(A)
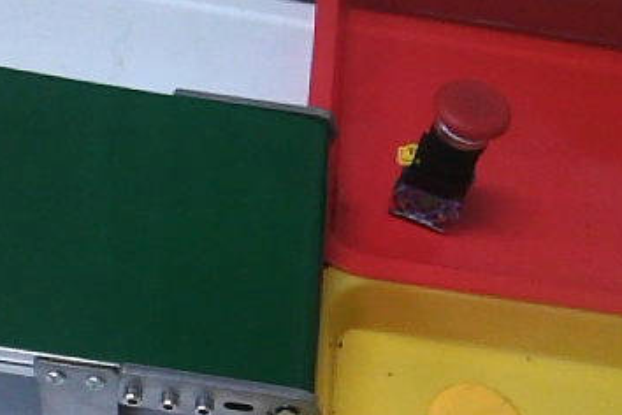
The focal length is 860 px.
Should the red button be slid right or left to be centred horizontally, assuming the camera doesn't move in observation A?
left
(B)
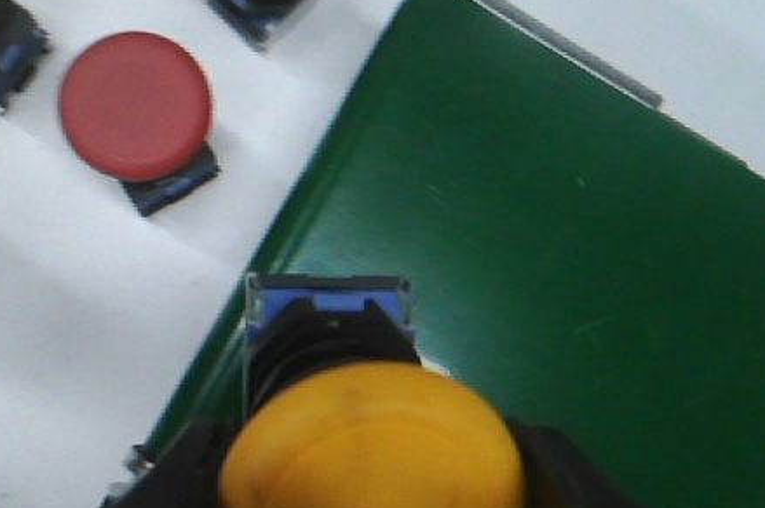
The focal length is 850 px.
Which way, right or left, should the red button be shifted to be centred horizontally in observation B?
right
